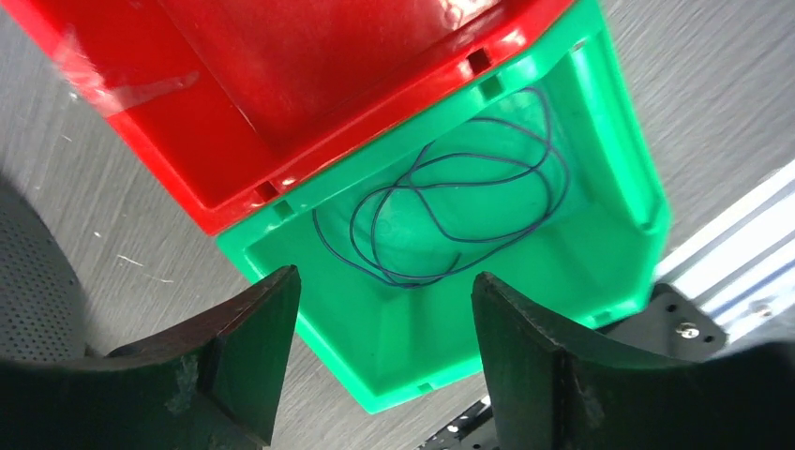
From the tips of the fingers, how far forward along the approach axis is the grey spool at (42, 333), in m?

0.027 meters forward.

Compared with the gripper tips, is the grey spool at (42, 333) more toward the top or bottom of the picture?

The grey spool at (42, 333) is closer to the bottom edge than the gripper tips.

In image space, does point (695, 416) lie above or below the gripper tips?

In the picture, point (695, 416) is below the gripper tips.

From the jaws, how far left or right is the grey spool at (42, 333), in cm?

It comes to 21.0 centimeters to the left.

